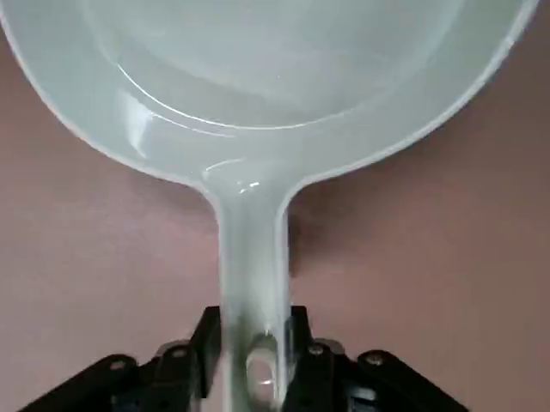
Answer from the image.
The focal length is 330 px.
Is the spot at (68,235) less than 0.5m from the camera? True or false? True.
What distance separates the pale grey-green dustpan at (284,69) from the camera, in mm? About 179mm.
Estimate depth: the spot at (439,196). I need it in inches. About 8.5in.
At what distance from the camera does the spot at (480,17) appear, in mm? About 139mm.
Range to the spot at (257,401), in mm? About 141mm.
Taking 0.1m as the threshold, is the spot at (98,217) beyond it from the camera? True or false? True.
